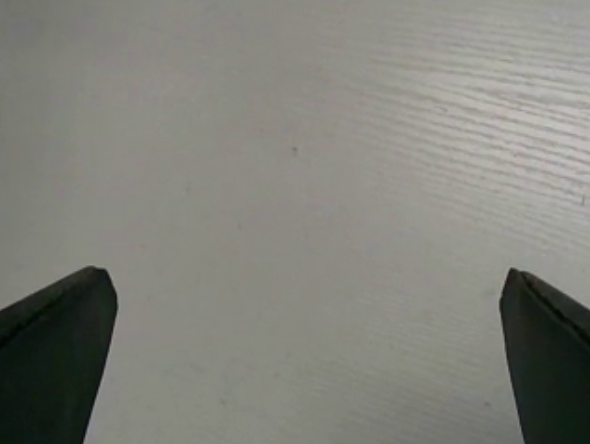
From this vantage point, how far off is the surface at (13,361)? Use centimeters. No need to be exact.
About 11 cm
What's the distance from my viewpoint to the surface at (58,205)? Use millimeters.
About 465 mm
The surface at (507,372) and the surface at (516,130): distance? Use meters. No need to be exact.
About 0.12 m
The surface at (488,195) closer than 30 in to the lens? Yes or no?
Yes
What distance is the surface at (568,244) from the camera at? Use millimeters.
About 331 mm
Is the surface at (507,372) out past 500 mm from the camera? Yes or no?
No
